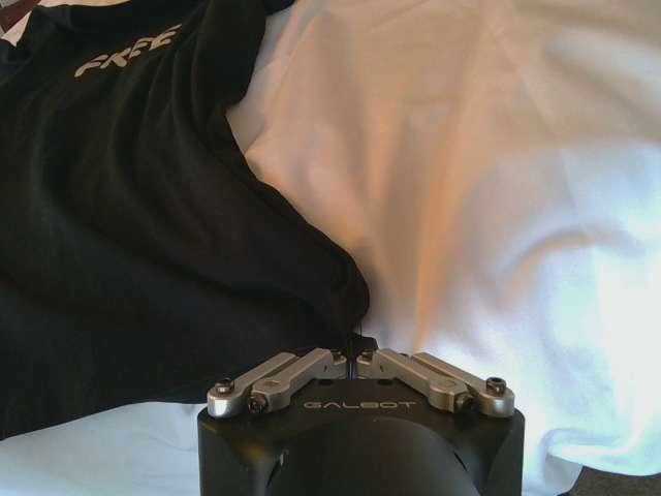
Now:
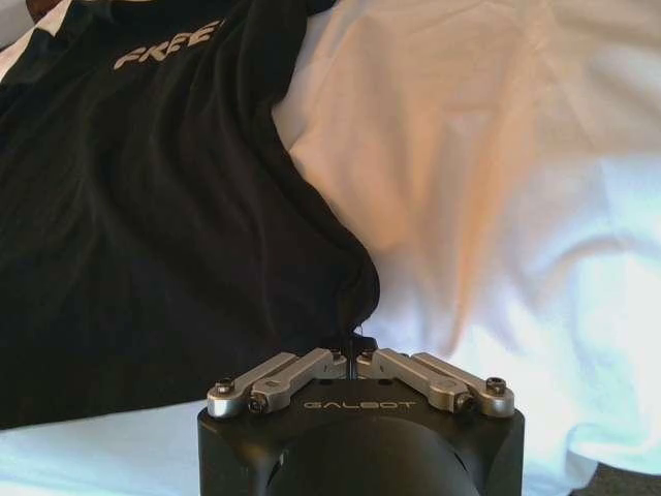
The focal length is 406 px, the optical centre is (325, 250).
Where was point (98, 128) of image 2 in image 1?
[54, 139]
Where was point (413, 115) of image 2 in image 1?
[372, 110]
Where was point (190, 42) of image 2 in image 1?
[151, 47]
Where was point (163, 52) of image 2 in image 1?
[125, 57]
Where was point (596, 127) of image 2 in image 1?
[556, 114]
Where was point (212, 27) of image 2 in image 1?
[174, 30]
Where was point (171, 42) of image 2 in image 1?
[133, 48]
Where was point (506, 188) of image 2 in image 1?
[466, 183]
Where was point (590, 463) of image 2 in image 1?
[574, 466]
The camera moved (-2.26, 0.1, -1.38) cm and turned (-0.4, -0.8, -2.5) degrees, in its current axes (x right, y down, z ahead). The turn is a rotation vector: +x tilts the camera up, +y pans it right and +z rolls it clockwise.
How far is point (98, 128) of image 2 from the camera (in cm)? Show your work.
In image 1: (54, 139)
Lens distortion: small
Without the rotation = (54, 139) rotated by (0.4, 0.8, 2.5) degrees = (67, 125)
Shift in x = 67 − 98 = -31 px
Pixels from centre = 67 − 325 = -258 px
Depth = (focal length × move right − pixels from centre × move ahead) ÷ shift = (406 × (-2.26) − (-258) × (-1.38)) ÷ (-31) = (-917.56 − 356.04) ÷ (-31) = -1273.6 ÷ (-31) = 41.1 cm
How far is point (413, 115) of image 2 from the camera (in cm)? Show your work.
In image 1: (372, 110)
Lens distortion: small
Without the rotation = (372, 110) rotated by (0.4, 0.8, 2.5) degrees = (384, 109)
Shift in x = 384 − 413 = -29 px
Pixels from centre = 384 − 325 = 59 px
Depth = (focal length × move right − pixels from centre × move ahead) ÷ shift = (406 × (-2.26) − 59 × (-1.38)) ÷ (-29) = (-917.56 − (-81.42)) ÷ (-29) = -836.14 ÷ (-29) = 28.8 cm
